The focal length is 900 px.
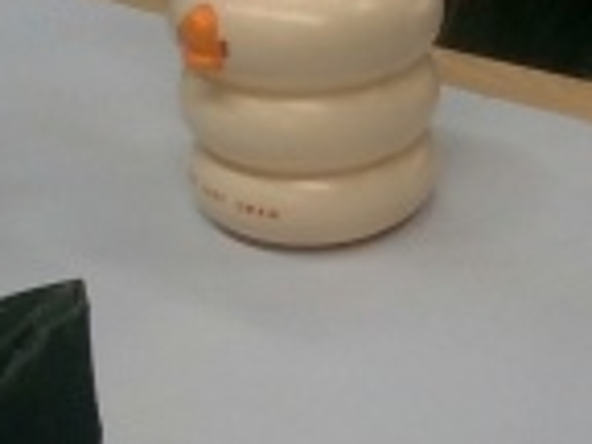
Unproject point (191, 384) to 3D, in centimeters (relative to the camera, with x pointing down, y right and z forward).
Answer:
(5.2, -3.3, 28.8)

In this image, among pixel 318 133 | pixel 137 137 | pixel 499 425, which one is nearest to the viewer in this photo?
pixel 499 425

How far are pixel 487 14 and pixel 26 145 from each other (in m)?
1.438

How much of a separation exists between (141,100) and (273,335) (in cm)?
22.5

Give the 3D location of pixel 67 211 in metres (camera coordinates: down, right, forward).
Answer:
(-0.004, -0.096, 0.391)

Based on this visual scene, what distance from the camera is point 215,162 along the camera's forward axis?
350mm

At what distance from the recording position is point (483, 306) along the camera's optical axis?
315 millimetres

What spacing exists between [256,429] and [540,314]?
0.109 meters

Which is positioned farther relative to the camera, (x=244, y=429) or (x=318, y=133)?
(x=318, y=133)

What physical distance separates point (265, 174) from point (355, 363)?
84 millimetres

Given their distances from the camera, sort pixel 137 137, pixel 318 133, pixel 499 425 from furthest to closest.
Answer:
pixel 137 137
pixel 318 133
pixel 499 425

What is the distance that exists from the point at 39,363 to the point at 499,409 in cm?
21.3

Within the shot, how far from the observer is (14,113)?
48.7 cm

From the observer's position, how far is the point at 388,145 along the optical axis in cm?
33.4

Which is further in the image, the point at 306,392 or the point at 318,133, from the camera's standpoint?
the point at 318,133

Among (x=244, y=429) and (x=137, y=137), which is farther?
(x=137, y=137)

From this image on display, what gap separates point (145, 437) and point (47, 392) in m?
0.197

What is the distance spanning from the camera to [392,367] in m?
0.288

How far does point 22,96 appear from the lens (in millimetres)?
505

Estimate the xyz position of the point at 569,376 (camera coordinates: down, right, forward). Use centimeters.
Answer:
(5.0, 8.8, 28.0)

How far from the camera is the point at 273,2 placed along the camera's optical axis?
0.307 meters

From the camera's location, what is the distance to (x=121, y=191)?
0.406 meters

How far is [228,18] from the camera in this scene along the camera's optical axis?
1.017 feet
